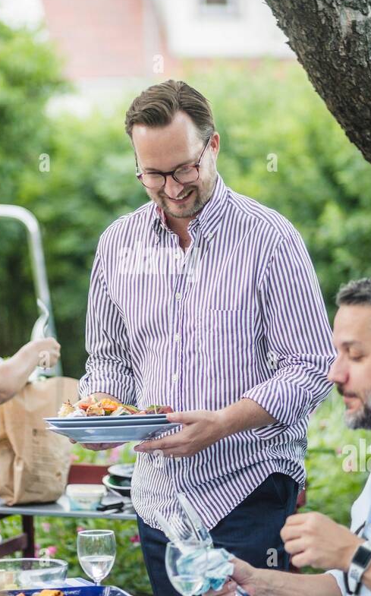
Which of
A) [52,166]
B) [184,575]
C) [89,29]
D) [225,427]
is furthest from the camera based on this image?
[89,29]

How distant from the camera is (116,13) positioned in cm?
2633

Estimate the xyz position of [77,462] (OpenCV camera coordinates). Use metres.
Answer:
(-0.57, 0.87, 6.04)

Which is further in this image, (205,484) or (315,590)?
(205,484)

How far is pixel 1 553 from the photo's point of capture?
16.9 ft

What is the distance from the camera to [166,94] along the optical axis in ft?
11.2

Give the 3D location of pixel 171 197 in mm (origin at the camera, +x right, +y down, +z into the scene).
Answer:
(-44, -305, 3478)

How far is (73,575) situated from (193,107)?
10.9 ft

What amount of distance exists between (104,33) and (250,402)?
24.0 meters

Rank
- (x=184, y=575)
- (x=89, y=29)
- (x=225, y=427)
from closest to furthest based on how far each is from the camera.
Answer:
1. (x=184, y=575)
2. (x=225, y=427)
3. (x=89, y=29)

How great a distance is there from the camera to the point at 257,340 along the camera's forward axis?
11.3ft

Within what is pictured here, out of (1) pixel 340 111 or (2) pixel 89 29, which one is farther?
(2) pixel 89 29

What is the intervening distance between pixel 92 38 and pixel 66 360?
14289 mm

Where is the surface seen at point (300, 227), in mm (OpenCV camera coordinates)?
(1272, -784, 12720)

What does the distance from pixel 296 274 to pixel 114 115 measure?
11.9 metres

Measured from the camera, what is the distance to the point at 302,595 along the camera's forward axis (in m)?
2.79

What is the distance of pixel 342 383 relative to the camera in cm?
268

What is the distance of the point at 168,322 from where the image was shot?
349 centimetres

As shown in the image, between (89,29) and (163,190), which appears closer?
(163,190)

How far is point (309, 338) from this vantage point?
3.36 meters

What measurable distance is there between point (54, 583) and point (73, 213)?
1137cm

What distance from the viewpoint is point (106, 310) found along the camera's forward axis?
375 cm

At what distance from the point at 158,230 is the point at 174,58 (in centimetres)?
2178
